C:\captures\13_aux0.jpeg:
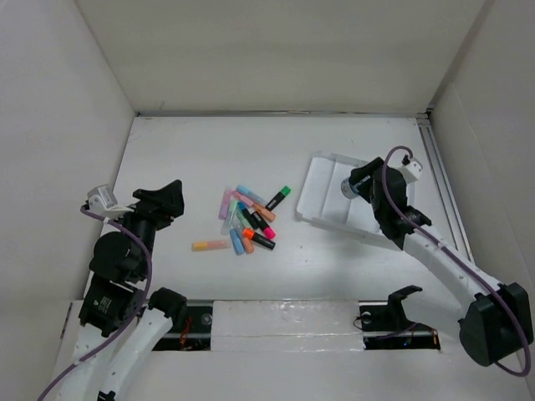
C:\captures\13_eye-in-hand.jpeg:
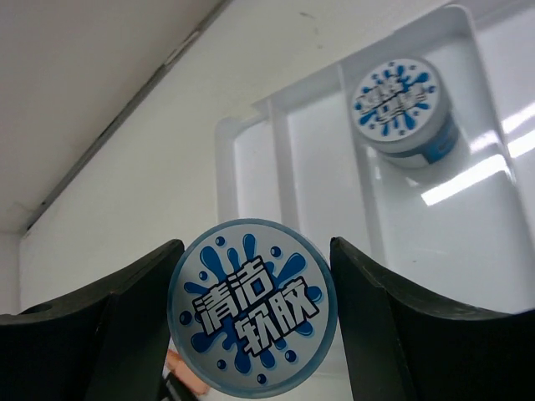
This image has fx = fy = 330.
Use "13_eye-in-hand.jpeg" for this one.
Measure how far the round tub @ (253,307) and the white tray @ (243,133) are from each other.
31.5 cm
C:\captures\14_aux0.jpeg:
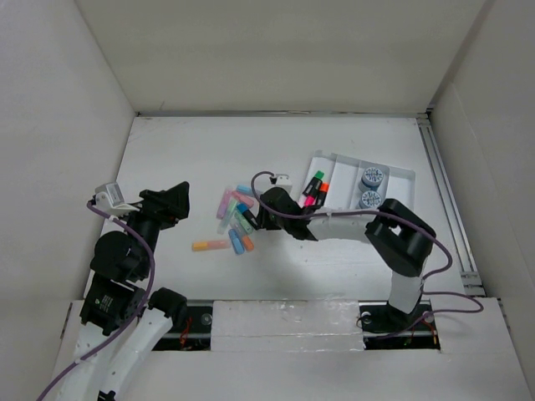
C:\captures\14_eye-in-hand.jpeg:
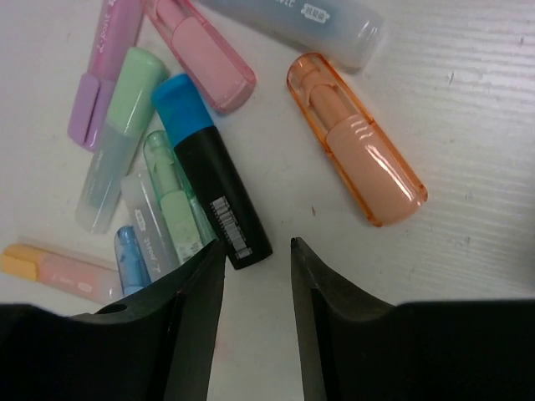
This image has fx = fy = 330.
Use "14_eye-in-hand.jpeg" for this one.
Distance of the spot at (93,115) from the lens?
19.7 cm
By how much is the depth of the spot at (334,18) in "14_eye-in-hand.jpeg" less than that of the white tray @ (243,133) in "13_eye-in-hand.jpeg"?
25.1 cm
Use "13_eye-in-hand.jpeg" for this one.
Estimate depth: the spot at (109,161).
58.3 cm
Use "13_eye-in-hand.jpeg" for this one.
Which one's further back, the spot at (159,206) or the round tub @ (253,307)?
the spot at (159,206)
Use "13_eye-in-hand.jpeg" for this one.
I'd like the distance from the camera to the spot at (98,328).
7.3 cm
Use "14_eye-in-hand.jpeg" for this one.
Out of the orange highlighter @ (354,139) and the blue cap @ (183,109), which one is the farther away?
the blue cap
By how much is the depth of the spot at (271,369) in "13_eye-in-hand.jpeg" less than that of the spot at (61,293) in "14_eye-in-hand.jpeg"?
14.3 cm
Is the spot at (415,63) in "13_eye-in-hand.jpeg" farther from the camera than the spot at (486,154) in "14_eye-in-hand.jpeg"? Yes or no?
yes
